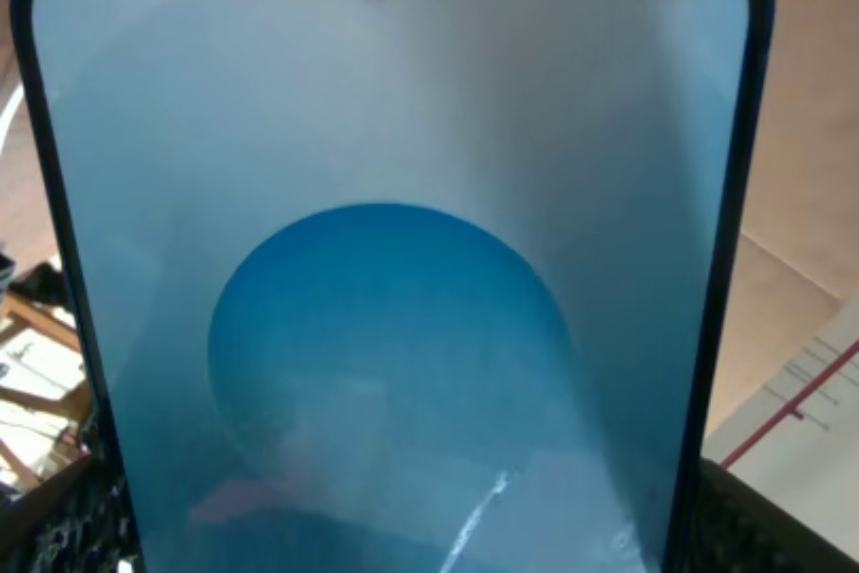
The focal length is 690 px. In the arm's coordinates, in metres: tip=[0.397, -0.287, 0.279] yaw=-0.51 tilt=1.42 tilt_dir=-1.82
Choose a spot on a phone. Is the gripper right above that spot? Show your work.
Phone: at (395, 124)
Where the gripper would land: (396, 494)
Offset right in the image ~ 0.043 m
Offset up in the image ~ 0.013 m
Image right, in the arm's axes = (cos(yaw), sin(yaw)) = (cos(-0.51), sin(-0.51)) = (0.873, -0.488)
Image up, in the arm's axes = (-sin(yaw), cos(yaw)) = (0.488, 0.873)
Move = offset right * image right + offset up * image up = 0.043 * (0.873, -0.488) + 0.013 * (0.488, 0.873) = (0.044, -0.010) m
New position = tip + move = (0.397, -0.287) + (0.044, -0.010) = (0.441, -0.297) m
Distance to move = sqrt(0.044**2 + (-0.010)**2) = 0.045 m
Lined up (within 0.02 m)? 0.045 >= 0.02, so no
